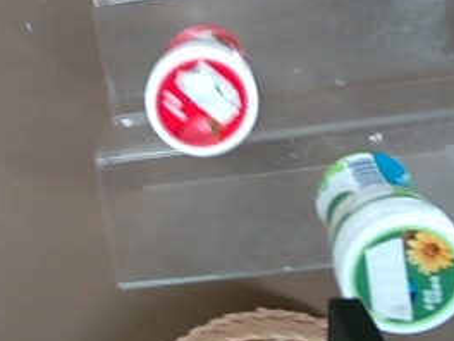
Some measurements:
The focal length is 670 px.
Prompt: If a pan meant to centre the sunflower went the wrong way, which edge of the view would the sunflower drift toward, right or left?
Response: right

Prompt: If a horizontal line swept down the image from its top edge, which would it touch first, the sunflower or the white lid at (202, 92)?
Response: the white lid

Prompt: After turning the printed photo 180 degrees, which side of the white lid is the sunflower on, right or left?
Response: left

